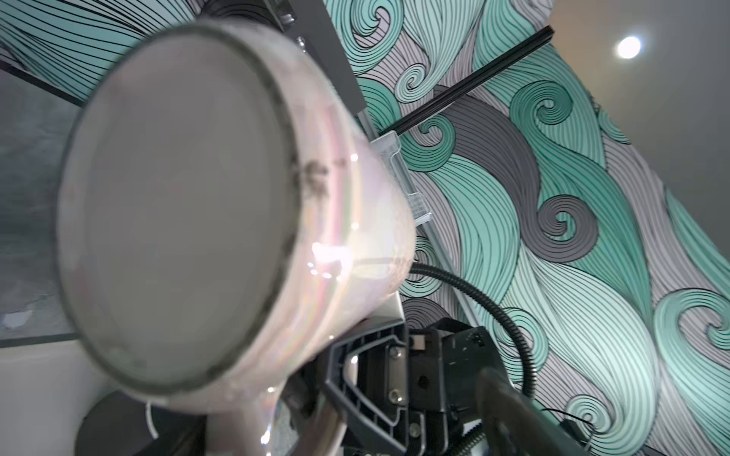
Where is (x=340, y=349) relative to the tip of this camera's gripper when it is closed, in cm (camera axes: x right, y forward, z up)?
(-1.0, 2.9, -0.3)

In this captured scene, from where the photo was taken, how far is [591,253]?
2.088 ft

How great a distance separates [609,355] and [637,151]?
47.3 centimetres

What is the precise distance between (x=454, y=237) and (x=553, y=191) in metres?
0.271

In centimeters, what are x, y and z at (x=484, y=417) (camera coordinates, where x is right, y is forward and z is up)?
(4.4, 9.0, -6.1)

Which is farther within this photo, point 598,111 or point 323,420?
point 598,111

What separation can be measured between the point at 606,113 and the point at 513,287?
483mm

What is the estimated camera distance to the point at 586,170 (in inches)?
25.81

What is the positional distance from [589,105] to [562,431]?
0.884m

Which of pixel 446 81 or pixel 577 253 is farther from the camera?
pixel 446 81

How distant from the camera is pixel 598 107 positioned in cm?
65.8

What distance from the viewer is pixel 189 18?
15.43 inches

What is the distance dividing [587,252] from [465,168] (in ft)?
1.176

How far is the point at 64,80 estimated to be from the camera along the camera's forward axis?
39.0cm

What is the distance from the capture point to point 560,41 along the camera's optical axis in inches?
27.24

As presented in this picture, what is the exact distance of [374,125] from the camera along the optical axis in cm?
76.1

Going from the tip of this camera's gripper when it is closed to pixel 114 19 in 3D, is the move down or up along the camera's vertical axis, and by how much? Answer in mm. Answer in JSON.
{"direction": "up", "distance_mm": 338}

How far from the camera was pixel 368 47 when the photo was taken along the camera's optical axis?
1.867ft

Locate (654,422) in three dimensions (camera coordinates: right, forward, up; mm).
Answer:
(669, 577, -402)

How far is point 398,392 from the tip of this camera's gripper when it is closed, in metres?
0.070

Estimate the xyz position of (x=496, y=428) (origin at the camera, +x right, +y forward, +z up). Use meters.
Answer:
(0.044, 0.083, -0.060)

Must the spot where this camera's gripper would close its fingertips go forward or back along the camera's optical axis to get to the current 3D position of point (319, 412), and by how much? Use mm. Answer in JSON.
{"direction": "forward", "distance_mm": 20}

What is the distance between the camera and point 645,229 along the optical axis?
2.008 feet

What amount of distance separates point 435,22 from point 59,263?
73.4cm

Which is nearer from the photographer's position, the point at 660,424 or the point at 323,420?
the point at 323,420
